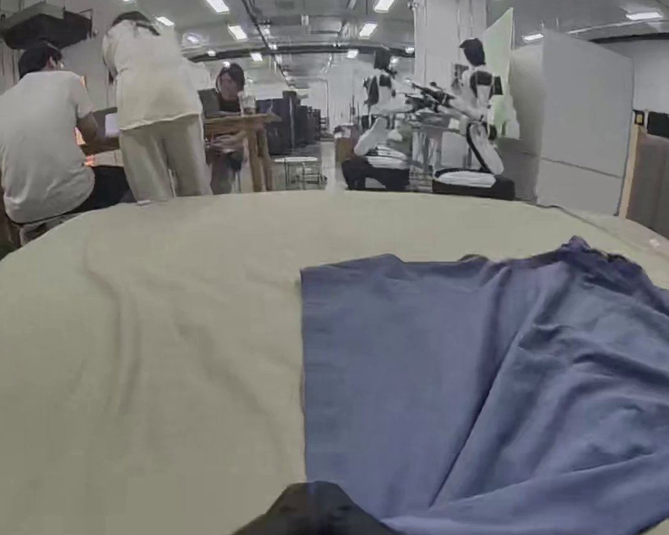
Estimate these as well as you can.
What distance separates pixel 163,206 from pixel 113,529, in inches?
37.4 inches

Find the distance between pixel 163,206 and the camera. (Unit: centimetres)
95.5 centimetres or so.

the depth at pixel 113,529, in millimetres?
The camera is 141 millimetres from pixel 113,529.

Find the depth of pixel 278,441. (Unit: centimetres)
Its depth is about 21.6 centimetres.

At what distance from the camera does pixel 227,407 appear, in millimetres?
Its depth is about 244 millimetres.

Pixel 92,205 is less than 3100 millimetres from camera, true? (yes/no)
Yes

